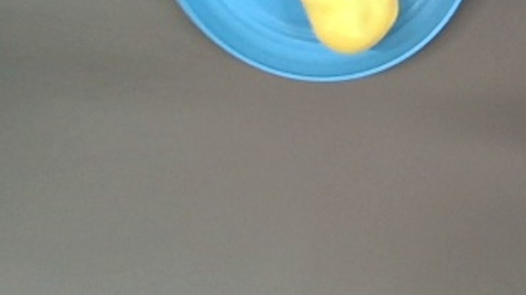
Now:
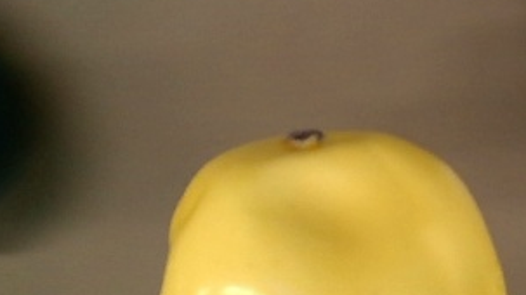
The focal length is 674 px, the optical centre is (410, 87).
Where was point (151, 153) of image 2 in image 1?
out of view
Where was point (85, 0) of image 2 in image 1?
out of view
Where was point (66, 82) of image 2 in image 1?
out of view
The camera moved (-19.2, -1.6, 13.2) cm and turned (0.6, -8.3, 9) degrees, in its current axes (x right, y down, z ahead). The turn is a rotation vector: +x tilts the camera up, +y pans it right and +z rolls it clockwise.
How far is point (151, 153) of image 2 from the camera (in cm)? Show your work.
In image 1: out of view, so can't triangulate
Depth by eye ≈ 37.7 cm
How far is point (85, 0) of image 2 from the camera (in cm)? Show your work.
In image 1: out of view, so can't triangulate
Depth by eye ≈ 34.7 cm
